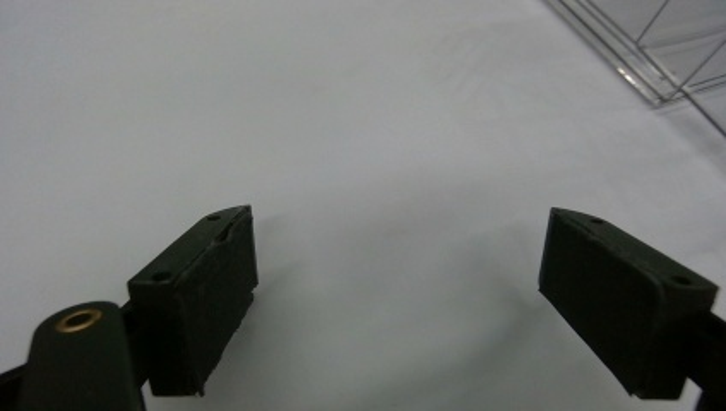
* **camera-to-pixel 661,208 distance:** 0.122 m
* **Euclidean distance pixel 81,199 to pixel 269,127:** 0.066 m
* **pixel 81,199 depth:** 0.120 m
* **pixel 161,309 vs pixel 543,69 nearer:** pixel 161,309
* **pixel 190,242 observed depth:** 0.074 m
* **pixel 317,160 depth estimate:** 0.130 m
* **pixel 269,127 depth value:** 0.137 m
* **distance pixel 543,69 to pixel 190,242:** 0.152 m
